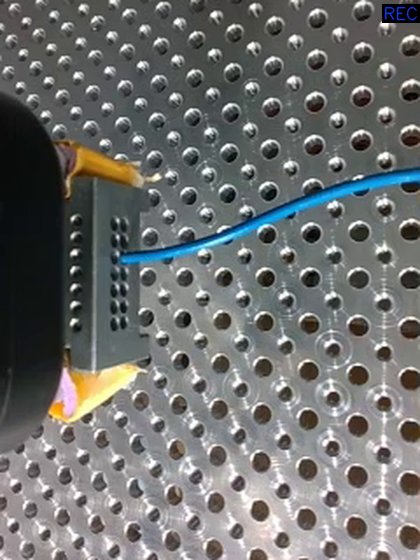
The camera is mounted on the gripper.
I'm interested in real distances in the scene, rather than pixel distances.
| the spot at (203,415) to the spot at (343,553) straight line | 7.8 centimeters |
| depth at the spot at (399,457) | 21.3 centimeters |
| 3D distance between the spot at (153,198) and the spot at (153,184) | 0.7 centimeters |
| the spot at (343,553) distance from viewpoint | 21.7 centimeters |
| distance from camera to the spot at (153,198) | 26.8 centimeters |
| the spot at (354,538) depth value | 21.7 centimeters |
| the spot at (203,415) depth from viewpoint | 24.3 centimeters |
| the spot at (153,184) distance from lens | 26.5 centimeters |
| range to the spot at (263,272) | 24.3 centimeters |
